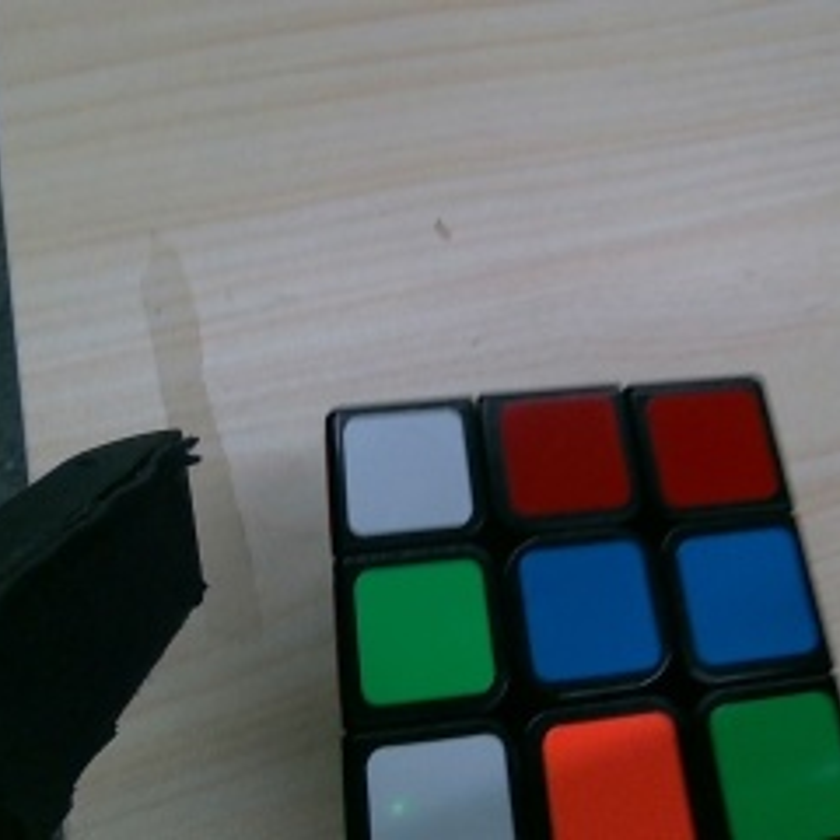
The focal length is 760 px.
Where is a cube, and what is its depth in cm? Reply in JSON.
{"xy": [582, 614], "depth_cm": 8.7}
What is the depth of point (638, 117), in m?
0.189
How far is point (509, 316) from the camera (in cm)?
16.5
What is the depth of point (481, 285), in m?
0.167
